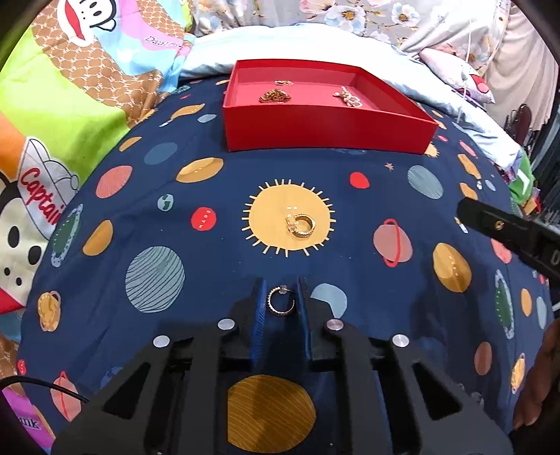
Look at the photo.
Q1. i need the depth for point (419,302)
A rough figure will do.
A1. About 122 millimeters

Q2. Estimate the real-world distance between point (164,120) and point (334,343). A rough figure will do.
A2. About 324 millimeters

Q3. distance camera point (431,105)
A rough figure will do.
A3. About 380 millimeters

Q4. What's the z-distance of point (164,120) from the camera? A rough figure will do.
A4. About 249 millimeters

Q5. Guess how far point (415,146) is from the lens. A rough figure will do.
A5. About 210 millimeters

